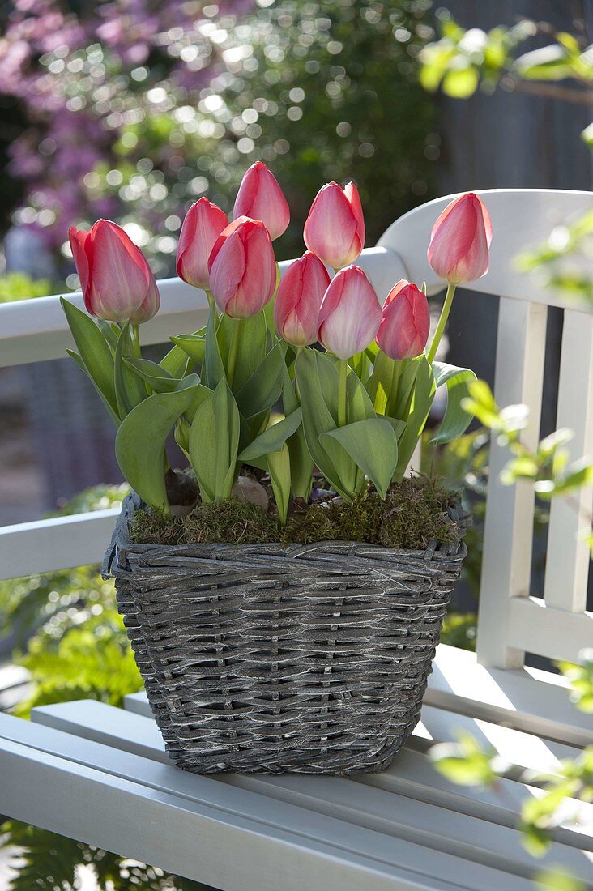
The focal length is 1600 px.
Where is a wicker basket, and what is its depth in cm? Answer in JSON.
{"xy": [283, 648], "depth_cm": 108.1}
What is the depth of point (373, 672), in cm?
109.4
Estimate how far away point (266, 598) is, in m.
1.065
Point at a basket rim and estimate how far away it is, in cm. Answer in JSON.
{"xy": [278, 547], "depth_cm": 105.6}
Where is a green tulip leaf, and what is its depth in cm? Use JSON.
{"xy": [316, 415], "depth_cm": 106.1}
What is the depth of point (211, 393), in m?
1.064
